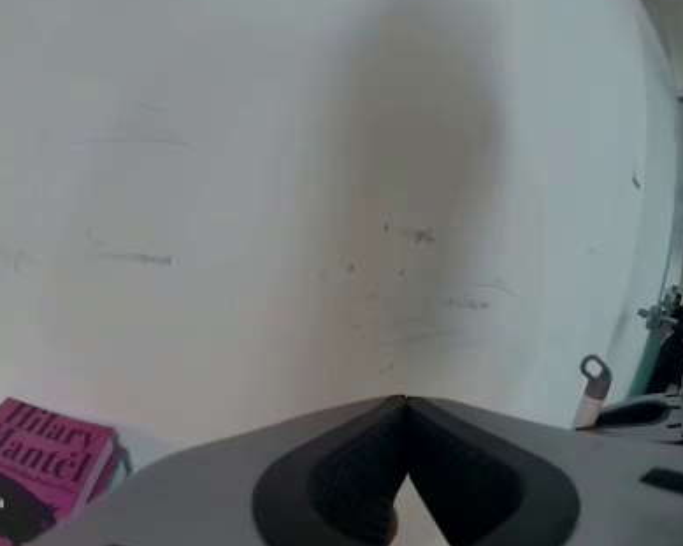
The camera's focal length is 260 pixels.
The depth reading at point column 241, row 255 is 25.2 centimetres.
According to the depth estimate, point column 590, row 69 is 33.3 centimetres from the camera.
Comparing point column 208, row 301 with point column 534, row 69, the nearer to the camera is point column 208, row 301.
